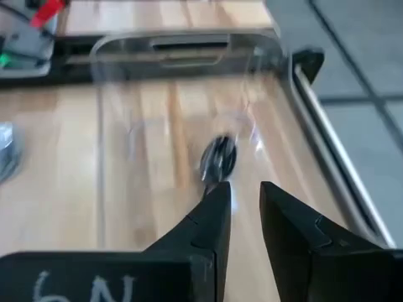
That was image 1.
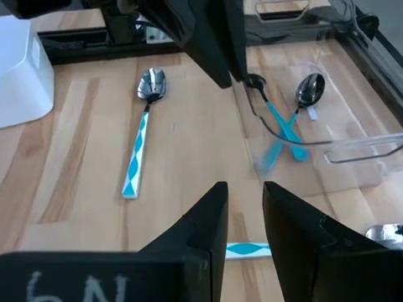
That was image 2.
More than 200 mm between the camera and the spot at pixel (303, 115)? yes
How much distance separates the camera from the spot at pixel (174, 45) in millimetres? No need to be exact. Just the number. 452
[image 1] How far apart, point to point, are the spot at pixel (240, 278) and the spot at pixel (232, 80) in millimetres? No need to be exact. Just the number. 242
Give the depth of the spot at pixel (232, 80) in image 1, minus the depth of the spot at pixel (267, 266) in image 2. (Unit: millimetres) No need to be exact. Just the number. 117
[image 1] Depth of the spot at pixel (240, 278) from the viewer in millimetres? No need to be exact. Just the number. 231
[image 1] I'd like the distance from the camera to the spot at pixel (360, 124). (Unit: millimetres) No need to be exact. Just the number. 1463
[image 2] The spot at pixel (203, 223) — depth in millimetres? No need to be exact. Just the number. 70
